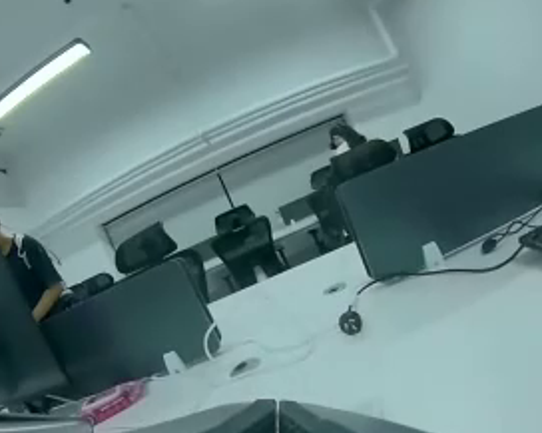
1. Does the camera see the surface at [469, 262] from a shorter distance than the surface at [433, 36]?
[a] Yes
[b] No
[a]
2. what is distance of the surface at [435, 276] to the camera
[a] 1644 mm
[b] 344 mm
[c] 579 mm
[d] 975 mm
[c]
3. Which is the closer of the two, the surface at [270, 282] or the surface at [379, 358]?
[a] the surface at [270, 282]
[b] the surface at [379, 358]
[b]
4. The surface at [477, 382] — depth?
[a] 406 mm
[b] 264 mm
[b]
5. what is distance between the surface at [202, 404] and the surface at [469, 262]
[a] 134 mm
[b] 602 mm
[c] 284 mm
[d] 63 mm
[b]
